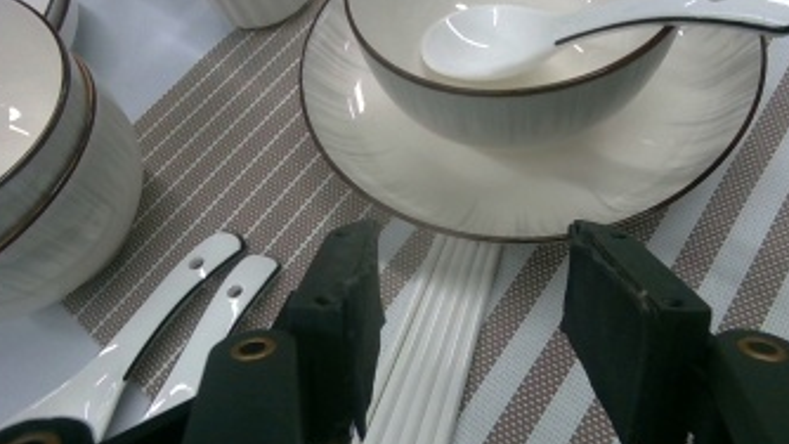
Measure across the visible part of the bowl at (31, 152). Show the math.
Actual span: about 10.6 cm
Edges: (34, 12), (34, 308)
Span in the image = 308 - 12 = 296 px
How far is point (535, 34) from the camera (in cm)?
19.4
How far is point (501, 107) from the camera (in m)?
0.149
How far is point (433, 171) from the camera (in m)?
0.214
